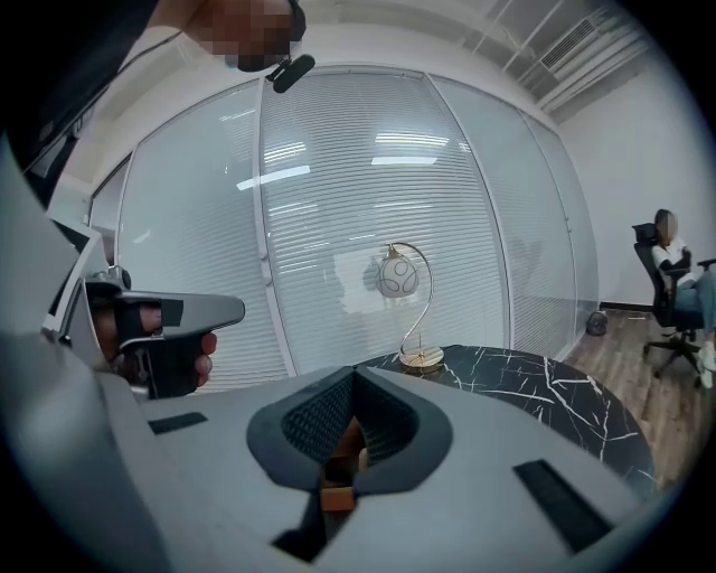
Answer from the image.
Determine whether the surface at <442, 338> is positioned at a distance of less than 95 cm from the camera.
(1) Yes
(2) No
1
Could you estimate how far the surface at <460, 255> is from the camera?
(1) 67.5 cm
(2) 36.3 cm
1
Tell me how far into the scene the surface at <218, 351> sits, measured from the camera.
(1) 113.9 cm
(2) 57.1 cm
2
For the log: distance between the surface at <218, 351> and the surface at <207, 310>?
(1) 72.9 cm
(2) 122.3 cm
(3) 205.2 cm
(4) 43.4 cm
1
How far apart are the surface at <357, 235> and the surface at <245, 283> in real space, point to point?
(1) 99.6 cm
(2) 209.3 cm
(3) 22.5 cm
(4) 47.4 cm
4
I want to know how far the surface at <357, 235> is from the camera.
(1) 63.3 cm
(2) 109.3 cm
1
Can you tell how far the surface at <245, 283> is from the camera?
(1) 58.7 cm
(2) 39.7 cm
1
